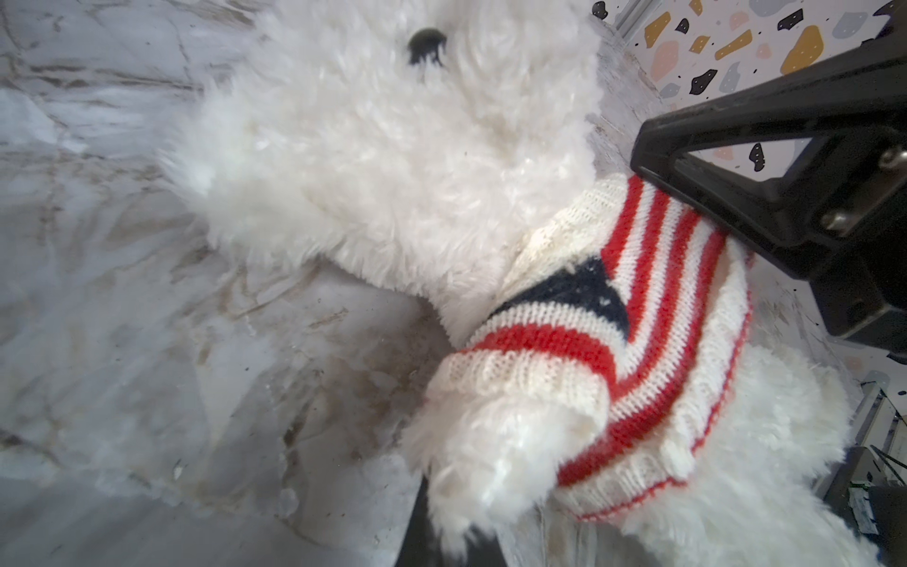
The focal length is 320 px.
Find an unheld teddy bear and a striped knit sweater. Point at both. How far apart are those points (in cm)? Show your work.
Unheld teddy bear: pixel (389, 148), depth ≈ 11.1 cm
Striped knit sweater: pixel (612, 333), depth ≈ 9.4 cm
Gap across the image ≈ 9.1 cm
Depth gap = 11.1 - 9.4 = 1.7 cm
Distance = √(gap across the image² + depth gap²) = √(9.1² + 1.7²) = 9.3 cm
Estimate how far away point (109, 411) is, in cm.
10.4
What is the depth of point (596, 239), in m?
0.114
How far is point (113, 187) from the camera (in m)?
0.129
